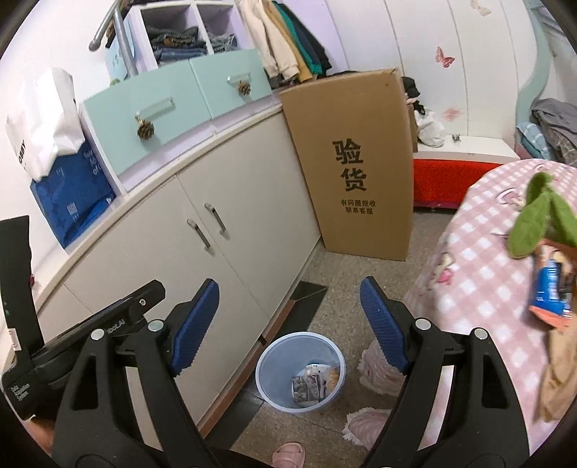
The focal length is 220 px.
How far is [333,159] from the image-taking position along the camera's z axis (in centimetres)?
82.7

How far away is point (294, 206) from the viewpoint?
946mm

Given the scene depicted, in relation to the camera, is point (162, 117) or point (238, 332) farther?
point (238, 332)

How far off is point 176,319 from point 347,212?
0.939 metres

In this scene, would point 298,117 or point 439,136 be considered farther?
point 439,136

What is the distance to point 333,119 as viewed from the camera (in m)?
0.716

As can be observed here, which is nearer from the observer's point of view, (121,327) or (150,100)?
(121,327)

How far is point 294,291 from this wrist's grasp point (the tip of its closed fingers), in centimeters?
95.9

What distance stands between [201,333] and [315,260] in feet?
3.622

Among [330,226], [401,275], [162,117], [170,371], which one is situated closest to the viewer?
[170,371]

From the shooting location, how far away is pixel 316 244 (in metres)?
1.206

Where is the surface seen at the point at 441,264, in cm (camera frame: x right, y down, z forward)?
(12.6, 3.6, 15.0)

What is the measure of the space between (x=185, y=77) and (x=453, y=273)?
781 mm

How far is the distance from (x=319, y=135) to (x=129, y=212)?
0.678 metres

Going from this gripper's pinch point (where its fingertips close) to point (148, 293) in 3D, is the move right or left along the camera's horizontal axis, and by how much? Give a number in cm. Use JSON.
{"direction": "left", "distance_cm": 11.1}

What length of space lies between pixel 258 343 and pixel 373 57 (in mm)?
1619

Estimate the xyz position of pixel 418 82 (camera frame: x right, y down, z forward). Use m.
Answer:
(0.766, -0.827, 0.962)

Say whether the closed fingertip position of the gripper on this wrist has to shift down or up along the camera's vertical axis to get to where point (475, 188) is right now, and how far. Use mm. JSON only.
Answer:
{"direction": "up", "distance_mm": 76}

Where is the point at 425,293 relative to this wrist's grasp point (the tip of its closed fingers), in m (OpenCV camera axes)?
(0.115, 0.025, 0.029)

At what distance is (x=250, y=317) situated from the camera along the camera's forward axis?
765mm

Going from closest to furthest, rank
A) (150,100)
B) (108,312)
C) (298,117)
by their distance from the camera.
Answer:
(108,312), (150,100), (298,117)

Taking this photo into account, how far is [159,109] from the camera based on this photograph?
0.497 m

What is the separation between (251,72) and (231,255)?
28.23 inches

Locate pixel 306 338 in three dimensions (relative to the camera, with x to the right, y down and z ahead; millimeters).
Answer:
(48, 344, 586)

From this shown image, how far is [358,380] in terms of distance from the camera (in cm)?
61.2

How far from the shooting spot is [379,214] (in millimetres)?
885

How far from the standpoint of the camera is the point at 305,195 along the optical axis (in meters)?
1.016
